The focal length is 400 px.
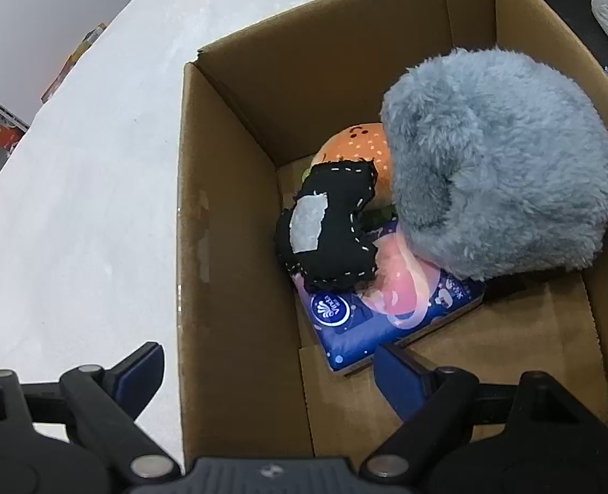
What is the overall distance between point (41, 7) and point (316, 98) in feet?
4.70

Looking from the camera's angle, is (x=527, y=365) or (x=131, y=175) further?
(x=131, y=175)

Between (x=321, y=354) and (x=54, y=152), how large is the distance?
0.43 m

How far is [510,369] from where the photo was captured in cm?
14.7

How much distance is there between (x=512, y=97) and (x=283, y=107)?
12.6cm

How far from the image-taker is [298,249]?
6.39 inches

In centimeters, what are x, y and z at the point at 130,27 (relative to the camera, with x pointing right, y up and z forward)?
(-24.2, 31.9, 47.6)

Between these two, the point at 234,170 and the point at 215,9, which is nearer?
the point at 234,170

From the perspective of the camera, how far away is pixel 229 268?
14.4cm

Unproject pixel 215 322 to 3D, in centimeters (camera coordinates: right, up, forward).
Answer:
(-2.8, -2.4, 12.4)

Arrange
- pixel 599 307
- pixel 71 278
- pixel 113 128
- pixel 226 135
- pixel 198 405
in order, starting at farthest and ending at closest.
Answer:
pixel 113 128 > pixel 71 278 > pixel 226 135 > pixel 599 307 > pixel 198 405

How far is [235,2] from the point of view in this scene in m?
0.37

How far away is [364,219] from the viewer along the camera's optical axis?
0.543 ft

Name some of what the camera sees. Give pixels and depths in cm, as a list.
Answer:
- orange burger plush (354,149): 18.0 cm
- blue tissue pack (360,318): 15.7 cm
- fluffy blue-grey plush (498,163): 9.7 cm
- cardboard box (231,270): 14.4 cm

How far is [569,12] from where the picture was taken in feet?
0.67

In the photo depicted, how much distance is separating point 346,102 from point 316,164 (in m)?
0.05

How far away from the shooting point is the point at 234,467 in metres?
0.06

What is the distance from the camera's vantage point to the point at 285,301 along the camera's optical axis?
18.6 centimetres
